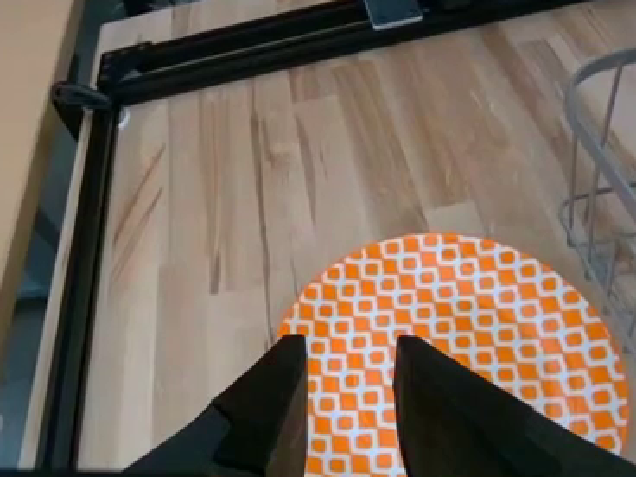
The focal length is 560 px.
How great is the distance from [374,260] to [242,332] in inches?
4.43

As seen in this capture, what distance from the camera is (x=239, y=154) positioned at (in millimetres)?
542

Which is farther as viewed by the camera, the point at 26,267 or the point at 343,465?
the point at 26,267

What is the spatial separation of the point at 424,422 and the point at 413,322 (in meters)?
0.316

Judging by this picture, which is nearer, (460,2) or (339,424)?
(339,424)

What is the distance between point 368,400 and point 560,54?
39.1cm

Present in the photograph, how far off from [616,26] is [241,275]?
43.4 cm

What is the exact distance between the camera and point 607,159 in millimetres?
274

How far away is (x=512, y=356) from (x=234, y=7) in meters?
0.559

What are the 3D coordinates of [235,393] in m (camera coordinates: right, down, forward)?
(-0.012, 0.022, 0.077)

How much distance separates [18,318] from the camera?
1.637 ft

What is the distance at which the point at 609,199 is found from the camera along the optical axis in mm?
440

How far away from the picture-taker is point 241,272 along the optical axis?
0.454 metres

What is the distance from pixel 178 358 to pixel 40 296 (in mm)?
181

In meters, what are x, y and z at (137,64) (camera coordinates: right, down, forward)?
(-0.213, -0.203, 0.653)

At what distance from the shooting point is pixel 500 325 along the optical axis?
38.1 centimetres

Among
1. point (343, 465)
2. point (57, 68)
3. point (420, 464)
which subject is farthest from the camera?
point (57, 68)

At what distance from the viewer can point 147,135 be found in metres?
0.586

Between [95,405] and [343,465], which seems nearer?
[343,465]

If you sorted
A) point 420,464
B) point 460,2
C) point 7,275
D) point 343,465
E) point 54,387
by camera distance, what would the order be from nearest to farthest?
point 420,464 < point 343,465 < point 54,387 < point 7,275 < point 460,2

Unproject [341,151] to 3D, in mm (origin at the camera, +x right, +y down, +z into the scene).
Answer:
(20, -80, 522)

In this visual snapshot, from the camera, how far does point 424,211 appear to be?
0.462 m

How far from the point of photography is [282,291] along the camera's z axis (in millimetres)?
435
